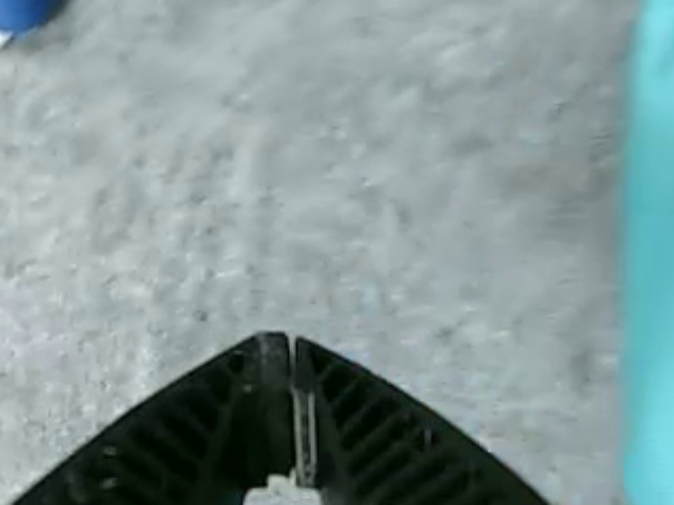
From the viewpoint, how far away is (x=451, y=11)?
0.218 metres

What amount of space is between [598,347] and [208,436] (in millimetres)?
137

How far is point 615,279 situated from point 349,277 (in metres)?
0.061

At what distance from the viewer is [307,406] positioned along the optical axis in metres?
0.118

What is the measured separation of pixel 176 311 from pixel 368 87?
70 millimetres

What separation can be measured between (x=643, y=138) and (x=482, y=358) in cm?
6.2

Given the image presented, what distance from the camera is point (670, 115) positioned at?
215 mm

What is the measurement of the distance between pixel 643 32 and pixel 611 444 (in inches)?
3.72

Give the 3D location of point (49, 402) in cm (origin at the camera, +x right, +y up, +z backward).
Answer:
(-6.9, -3.6, -23.4)

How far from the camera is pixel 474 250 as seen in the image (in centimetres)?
22.4

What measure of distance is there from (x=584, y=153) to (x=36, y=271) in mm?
133

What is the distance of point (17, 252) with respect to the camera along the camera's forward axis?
9.20 inches

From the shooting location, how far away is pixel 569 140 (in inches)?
8.61

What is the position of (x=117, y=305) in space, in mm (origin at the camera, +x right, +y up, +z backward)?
(-53, -13, -232)

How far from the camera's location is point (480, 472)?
4.05 inches

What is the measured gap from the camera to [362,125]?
0.732 feet

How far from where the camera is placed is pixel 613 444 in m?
0.226

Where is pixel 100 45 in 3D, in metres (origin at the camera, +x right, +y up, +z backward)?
(-0.057, 0.050, -0.229)
